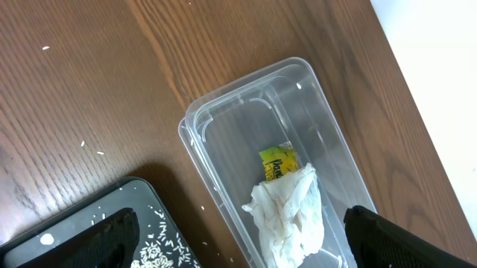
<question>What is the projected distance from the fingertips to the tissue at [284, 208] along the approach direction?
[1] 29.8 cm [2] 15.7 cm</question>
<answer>2</answer>
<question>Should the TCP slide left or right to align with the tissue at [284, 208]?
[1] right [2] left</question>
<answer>1</answer>
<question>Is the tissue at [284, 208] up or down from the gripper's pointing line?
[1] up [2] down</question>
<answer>2</answer>
